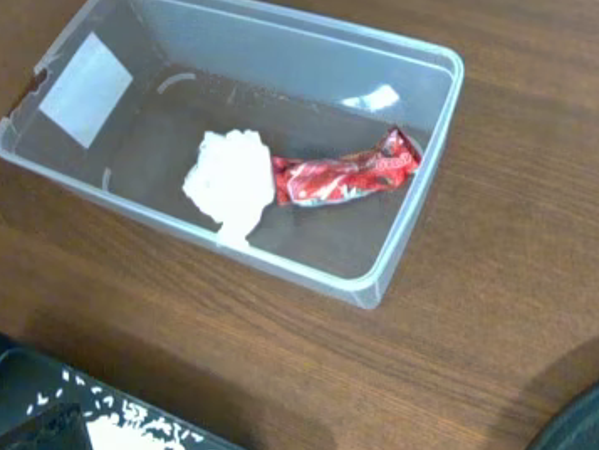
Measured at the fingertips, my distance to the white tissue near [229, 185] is 37 cm.
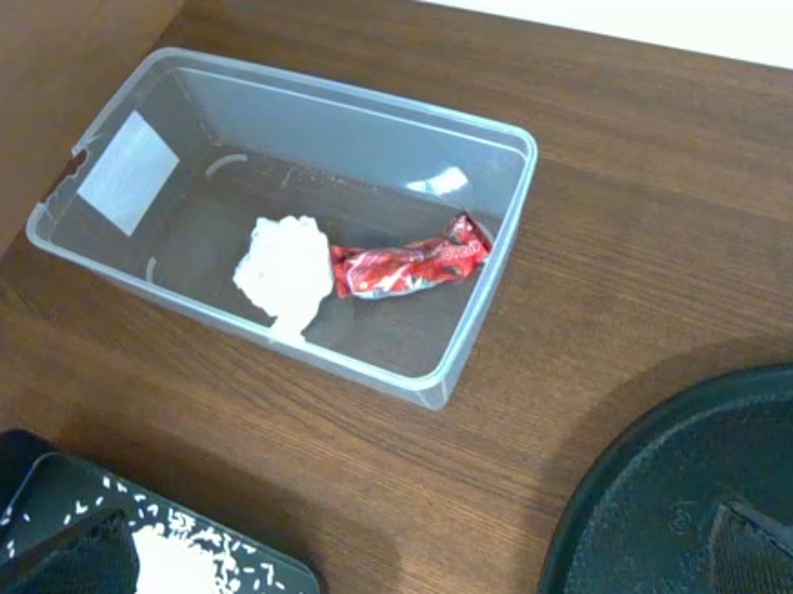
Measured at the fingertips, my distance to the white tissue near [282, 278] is 37 cm.
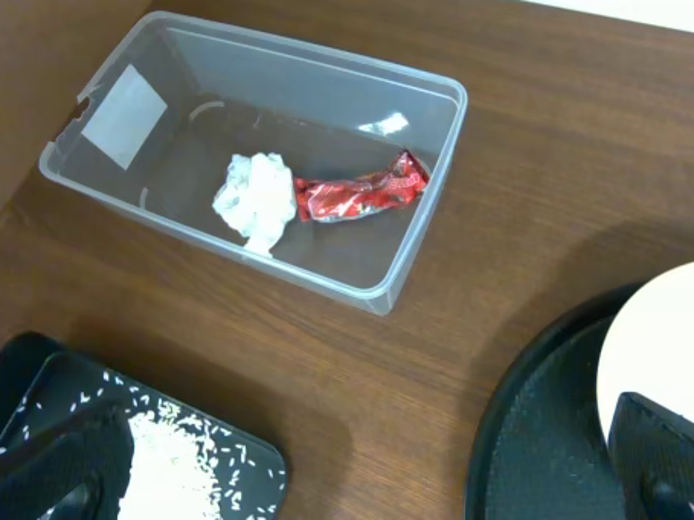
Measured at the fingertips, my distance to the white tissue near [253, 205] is 36 cm.
